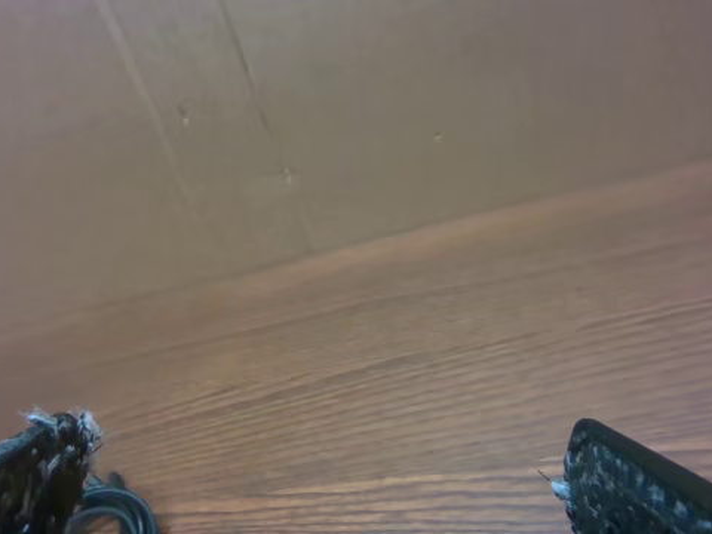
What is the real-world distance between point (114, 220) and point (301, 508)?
1.706 feet

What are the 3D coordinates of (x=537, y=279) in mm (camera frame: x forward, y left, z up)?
(448, -166, -11)

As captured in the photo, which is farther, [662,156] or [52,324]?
[52,324]

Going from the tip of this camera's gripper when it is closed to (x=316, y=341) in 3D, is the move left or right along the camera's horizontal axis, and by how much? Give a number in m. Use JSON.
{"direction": "left", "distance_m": 0.034}

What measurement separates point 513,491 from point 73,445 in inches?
9.92

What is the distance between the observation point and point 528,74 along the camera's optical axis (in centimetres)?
53.6

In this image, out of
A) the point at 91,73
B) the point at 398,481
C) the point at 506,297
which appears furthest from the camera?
the point at 91,73

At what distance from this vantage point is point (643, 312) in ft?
1.213

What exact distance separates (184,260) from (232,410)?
1.088 feet

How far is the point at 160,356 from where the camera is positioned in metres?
0.533

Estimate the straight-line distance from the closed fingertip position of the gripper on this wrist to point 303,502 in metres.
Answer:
0.244

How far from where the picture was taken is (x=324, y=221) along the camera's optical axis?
63.6cm

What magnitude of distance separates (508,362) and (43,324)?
28.52 inches

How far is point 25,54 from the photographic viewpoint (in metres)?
0.566

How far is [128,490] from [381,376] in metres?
0.209

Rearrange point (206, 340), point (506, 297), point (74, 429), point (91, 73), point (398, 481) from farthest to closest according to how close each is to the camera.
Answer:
1. point (91, 73)
2. point (206, 340)
3. point (506, 297)
4. point (398, 481)
5. point (74, 429)

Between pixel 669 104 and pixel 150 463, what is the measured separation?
0.632 meters

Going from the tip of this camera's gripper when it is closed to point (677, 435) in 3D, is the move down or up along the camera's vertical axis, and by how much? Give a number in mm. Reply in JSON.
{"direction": "down", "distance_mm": 59}

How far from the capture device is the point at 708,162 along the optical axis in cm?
54.6

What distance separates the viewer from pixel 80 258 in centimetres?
69.6

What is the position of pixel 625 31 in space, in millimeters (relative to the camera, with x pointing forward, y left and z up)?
(509, -280, 245)

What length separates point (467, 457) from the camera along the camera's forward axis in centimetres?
30.1

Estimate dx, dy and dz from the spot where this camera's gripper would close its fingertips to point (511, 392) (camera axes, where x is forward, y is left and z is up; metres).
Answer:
(0.243, -0.111, -0.052)

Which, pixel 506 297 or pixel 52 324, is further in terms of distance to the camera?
pixel 52 324

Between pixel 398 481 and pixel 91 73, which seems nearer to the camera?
pixel 398 481

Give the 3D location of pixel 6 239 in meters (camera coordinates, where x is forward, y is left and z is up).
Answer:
(0.692, 0.524, 0.041)

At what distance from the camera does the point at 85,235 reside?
26.64 inches
